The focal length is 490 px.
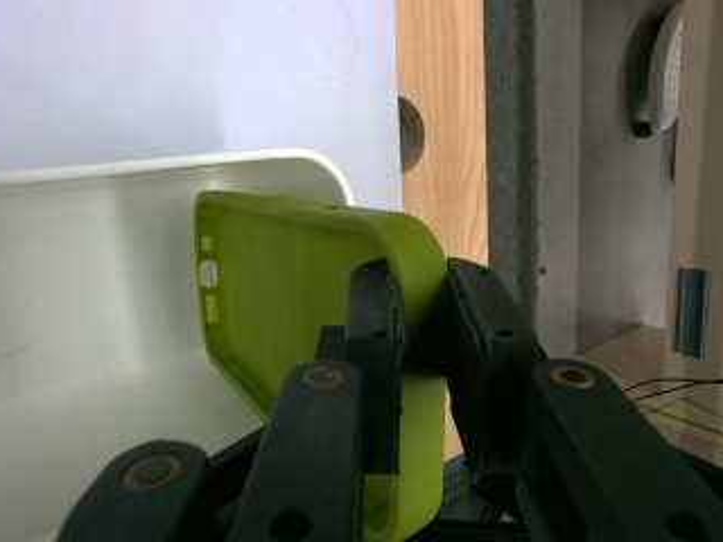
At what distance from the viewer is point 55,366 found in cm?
20.7

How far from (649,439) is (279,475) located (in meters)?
0.04

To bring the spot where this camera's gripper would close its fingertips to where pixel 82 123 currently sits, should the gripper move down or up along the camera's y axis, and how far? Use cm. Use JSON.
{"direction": "up", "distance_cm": 6.7}

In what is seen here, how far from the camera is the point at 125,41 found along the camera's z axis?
20.7cm

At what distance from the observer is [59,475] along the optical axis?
0.651ft

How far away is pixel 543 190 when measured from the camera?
1.40 m

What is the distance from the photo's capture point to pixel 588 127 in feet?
4.85

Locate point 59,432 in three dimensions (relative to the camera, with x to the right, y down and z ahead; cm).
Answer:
(-12.5, 6.7, 20.6)

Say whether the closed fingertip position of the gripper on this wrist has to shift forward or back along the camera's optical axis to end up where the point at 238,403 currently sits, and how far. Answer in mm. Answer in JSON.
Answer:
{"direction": "forward", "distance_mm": 131}

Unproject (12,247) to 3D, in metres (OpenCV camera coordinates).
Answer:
(-0.135, -0.009, 0.193)

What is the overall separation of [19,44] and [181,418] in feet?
0.55

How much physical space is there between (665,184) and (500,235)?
92.9 cm

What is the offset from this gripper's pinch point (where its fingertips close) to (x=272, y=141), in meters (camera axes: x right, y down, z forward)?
(-0.057, -0.072, 0.136)

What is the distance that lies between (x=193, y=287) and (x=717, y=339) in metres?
1.27

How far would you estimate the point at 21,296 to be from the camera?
7.76 inches

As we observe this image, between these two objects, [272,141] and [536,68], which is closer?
[272,141]

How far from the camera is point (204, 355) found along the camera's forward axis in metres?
0.24

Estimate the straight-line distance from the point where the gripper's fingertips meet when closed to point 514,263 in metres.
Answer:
1.32

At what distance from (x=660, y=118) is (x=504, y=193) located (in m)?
0.66

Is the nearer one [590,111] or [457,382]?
[457,382]

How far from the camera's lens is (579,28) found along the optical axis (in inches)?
55.39

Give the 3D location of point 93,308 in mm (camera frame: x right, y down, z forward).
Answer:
(-114, 16, 212)

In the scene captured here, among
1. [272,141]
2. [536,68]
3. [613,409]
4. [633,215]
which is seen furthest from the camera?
[633,215]

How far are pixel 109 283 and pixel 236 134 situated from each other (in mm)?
89

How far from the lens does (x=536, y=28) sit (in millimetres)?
1304

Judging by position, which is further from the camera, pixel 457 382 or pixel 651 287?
pixel 651 287

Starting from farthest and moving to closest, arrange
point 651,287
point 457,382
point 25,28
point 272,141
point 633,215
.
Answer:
1. point 651,287
2. point 633,215
3. point 272,141
4. point 25,28
5. point 457,382
